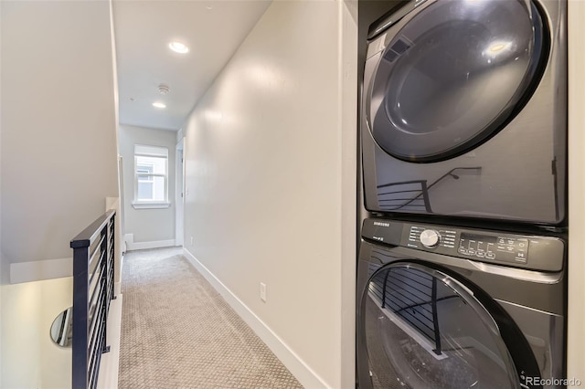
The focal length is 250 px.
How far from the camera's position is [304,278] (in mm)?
1316

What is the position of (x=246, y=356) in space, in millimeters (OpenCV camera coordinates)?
(-293, 1031, 1573)

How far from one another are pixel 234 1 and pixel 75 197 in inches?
76.1

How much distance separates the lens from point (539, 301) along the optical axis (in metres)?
0.56

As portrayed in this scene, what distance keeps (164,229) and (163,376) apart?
394cm

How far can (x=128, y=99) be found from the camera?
3.33 meters

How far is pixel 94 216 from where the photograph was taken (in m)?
2.14

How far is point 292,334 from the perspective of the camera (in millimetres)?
1424

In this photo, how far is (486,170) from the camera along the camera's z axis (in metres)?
0.66

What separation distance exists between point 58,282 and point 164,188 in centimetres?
256

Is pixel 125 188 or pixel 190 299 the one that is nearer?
pixel 190 299

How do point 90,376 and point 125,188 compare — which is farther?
point 125,188

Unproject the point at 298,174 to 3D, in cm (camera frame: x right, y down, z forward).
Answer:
(3, -11, 137)

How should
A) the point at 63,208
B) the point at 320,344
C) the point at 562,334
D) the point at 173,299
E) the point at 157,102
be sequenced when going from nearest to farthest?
the point at 562,334
the point at 320,344
the point at 63,208
the point at 173,299
the point at 157,102

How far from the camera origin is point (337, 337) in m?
1.07

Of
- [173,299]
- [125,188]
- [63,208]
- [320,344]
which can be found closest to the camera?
[320,344]

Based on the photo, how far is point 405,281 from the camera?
2.67ft

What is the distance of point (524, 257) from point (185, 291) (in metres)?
2.82

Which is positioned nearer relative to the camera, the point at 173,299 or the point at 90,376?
the point at 90,376

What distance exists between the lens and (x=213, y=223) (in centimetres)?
278

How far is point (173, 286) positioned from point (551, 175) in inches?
125

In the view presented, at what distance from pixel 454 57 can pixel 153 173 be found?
524cm

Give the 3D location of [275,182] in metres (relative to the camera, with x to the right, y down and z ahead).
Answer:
(-0.11, -0.08, 1.59)
